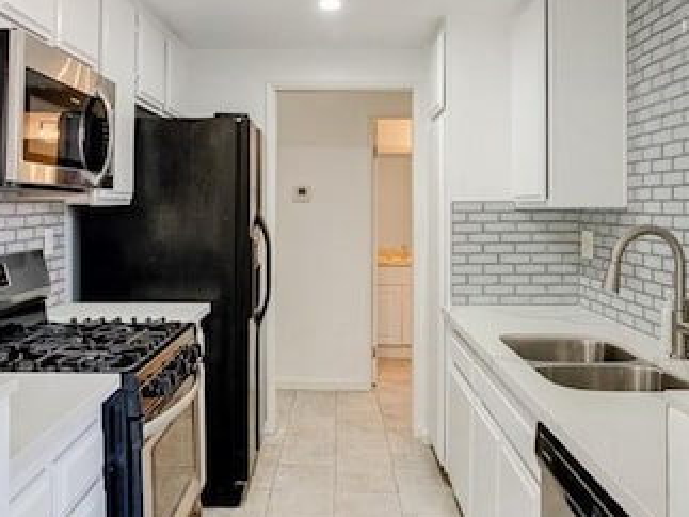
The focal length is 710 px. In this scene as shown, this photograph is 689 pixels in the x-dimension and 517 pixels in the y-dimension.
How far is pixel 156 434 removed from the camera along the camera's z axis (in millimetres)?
2016

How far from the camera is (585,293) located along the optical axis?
3313 mm

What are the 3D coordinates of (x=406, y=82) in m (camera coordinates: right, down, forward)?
(0.36, -1.05, 4.20)

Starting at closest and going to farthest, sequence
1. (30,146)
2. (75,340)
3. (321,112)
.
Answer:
(30,146), (75,340), (321,112)

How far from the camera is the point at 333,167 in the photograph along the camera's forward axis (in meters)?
5.51

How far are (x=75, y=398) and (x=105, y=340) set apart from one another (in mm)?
701

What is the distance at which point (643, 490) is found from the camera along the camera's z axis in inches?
48.3

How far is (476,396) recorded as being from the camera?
262 cm

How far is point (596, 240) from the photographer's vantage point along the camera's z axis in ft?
10.3

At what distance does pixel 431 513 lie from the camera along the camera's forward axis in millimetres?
3229

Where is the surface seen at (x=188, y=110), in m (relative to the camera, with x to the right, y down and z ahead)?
(-0.93, -0.88, 4.15)

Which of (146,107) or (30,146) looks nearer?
(30,146)

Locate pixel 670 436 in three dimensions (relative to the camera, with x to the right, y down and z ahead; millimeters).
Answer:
(473, 257, 1067)

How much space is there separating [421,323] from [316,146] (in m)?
2.00

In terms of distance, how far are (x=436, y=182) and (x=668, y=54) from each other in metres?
1.55

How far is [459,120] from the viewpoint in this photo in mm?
3415

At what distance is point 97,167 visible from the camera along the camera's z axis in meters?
2.37

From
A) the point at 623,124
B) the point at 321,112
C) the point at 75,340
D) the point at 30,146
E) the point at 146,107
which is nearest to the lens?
the point at 30,146

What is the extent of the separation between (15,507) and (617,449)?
112cm

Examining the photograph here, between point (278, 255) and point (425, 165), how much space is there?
1.72 m

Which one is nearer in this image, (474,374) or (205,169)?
(474,374)

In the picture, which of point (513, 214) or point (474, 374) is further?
point (513, 214)

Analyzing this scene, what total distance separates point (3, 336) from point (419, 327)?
7.81 feet
